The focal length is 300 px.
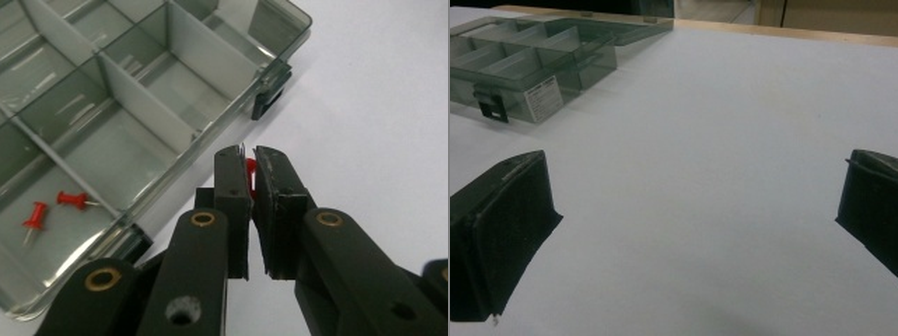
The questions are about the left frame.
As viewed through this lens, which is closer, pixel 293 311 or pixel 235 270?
pixel 235 270

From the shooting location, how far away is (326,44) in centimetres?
22.0

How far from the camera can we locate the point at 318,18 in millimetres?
227

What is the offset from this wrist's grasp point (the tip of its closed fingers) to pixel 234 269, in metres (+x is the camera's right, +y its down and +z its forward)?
(-0.005, 0.021, -0.032)

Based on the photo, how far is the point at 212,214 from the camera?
73 millimetres

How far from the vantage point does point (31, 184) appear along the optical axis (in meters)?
0.156

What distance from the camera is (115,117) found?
175 millimetres

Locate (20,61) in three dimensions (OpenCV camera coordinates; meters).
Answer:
(-0.121, -0.064, 0.175)

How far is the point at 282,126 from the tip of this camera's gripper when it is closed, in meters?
0.091

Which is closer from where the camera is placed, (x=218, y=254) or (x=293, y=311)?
(x=218, y=254)

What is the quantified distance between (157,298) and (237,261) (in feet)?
0.110

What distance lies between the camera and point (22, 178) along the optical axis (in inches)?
6.11

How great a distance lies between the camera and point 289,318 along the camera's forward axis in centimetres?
15.9

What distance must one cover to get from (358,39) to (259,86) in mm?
120

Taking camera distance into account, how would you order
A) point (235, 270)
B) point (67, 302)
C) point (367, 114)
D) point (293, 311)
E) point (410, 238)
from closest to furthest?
1. point (67, 302)
2. point (235, 270)
3. point (293, 311)
4. point (410, 238)
5. point (367, 114)

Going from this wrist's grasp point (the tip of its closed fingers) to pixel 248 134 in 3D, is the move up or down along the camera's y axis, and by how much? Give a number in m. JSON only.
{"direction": "up", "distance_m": 0.027}

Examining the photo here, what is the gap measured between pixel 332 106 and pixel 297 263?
150mm

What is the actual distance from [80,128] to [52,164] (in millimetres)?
25

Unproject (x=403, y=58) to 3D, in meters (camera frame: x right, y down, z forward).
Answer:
(0.134, -0.082, 0.229)

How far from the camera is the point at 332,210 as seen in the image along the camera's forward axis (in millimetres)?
77

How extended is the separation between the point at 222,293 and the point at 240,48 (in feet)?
0.602

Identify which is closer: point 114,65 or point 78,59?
point 114,65

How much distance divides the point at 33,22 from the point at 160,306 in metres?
0.197

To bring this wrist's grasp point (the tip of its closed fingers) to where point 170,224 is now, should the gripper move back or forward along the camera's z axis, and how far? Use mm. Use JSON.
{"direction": "forward", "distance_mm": 51}

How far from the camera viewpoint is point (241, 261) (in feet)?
0.264

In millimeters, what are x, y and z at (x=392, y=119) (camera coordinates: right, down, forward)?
(115, -33, 209)

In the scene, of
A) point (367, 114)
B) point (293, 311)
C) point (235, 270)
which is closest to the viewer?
point (235, 270)
